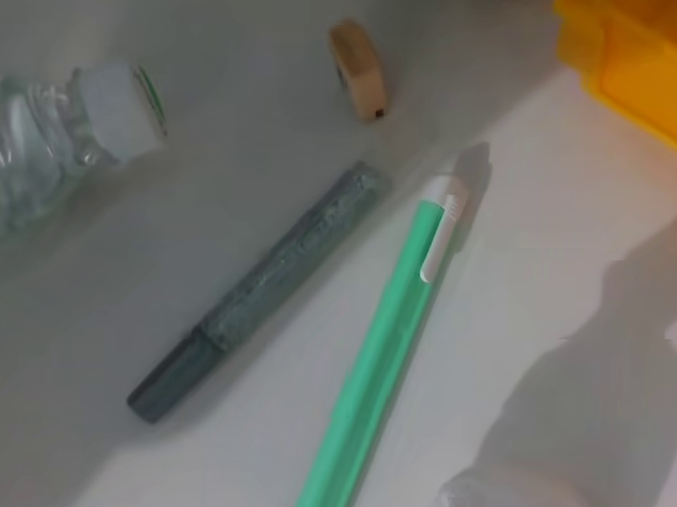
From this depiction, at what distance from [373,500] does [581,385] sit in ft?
0.24

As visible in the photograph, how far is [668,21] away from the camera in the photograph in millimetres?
263

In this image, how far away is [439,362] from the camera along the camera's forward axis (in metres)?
0.24

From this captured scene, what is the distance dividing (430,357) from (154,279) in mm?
100

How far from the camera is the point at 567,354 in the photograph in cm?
23.7

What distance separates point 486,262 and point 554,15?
3.83 inches

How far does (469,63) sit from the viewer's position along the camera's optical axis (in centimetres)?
27.0

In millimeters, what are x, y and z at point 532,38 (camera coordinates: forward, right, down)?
(270, 70, -78)

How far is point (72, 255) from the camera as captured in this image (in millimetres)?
271

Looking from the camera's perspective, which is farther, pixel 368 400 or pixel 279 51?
pixel 279 51

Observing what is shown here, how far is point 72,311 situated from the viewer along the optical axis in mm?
265

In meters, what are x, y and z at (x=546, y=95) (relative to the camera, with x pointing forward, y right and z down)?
(0.263, 0.074, -0.056)

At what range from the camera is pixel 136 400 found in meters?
0.25

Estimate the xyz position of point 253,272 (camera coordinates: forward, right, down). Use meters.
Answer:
(0.255, -0.029, 0.006)

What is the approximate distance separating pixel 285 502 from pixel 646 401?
0.381 ft

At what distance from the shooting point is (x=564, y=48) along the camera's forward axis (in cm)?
22.5

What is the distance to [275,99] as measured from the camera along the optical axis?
277 mm

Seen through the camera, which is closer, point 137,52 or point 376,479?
point 376,479

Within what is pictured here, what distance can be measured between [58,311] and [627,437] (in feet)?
0.63

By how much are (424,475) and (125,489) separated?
9.7 centimetres
